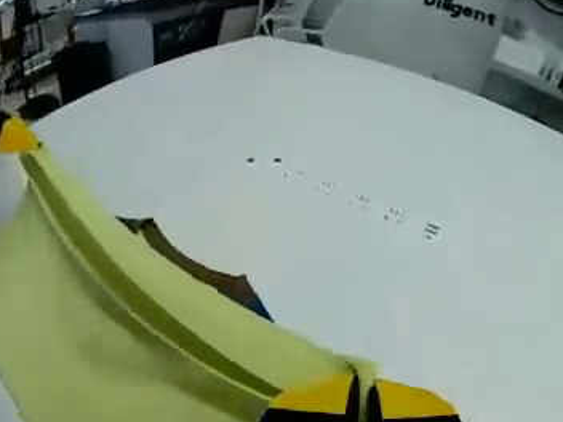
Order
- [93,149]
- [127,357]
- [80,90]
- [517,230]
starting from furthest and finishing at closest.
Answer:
[80,90] > [93,149] > [517,230] > [127,357]

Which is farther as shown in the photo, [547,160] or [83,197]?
[547,160]

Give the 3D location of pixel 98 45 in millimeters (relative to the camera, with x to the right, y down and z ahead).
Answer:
(-1439, -1217, 2049)

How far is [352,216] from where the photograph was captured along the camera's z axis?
0.34m

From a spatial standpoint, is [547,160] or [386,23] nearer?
[547,160]

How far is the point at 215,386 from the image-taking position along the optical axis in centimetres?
17.4

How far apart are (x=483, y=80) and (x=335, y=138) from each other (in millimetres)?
2050

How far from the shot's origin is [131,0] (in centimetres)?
226.3

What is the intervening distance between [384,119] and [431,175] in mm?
167

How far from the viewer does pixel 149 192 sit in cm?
36.4

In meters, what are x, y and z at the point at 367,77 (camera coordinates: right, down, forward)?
(0.183, -0.306, 0.707)

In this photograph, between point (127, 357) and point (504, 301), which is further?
point (504, 301)

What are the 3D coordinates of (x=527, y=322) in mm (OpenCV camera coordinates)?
(218, 102, 234)

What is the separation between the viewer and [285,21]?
2.20m

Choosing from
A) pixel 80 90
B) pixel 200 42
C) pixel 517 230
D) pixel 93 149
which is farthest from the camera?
pixel 80 90

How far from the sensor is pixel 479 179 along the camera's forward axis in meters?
0.41

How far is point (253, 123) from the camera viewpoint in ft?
1.62

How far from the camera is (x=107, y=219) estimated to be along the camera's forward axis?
0.21 m

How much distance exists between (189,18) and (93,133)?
186.6 centimetres

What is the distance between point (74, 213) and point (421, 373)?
281 mm

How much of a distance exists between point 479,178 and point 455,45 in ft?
6.92

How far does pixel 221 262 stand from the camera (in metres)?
0.29

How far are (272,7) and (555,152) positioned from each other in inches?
90.68
